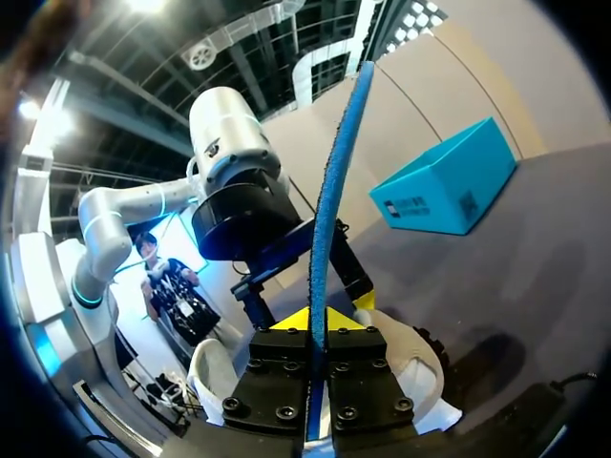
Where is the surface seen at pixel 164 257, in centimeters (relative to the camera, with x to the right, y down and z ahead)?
(-146.4, 21.1, 148.6)

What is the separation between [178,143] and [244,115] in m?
5.654

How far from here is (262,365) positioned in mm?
66

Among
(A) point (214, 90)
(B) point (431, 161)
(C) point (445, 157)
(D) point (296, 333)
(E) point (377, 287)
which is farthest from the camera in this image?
(B) point (431, 161)

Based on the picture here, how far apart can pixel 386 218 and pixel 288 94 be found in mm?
5994

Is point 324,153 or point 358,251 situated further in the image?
point 324,153

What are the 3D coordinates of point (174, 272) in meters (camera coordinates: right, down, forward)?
(-1.243, 0.322, 1.378)

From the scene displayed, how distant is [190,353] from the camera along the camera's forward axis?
61.02 inches

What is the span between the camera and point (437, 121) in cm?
145.3

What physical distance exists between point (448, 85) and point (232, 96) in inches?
83.20

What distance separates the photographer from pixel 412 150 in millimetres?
1611

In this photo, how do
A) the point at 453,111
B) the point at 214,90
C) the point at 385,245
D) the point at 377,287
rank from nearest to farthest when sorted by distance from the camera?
the point at 214,90 < the point at 377,287 < the point at 385,245 < the point at 453,111

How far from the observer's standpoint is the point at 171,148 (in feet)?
12.425

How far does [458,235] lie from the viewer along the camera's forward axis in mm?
314

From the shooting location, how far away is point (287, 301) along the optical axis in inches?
26.73

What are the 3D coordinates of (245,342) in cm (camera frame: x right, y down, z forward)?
(-23.0, 33.6, 53.6)

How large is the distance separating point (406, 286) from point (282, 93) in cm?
626.9

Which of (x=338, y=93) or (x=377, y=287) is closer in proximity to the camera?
(x=377, y=287)

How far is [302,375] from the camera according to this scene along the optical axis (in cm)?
6.3

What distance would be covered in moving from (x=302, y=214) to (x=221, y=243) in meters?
1.490

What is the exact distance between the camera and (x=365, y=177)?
174.1 centimetres

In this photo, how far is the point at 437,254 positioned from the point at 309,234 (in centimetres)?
27.0

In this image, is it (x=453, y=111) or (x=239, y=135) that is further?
(x=453, y=111)
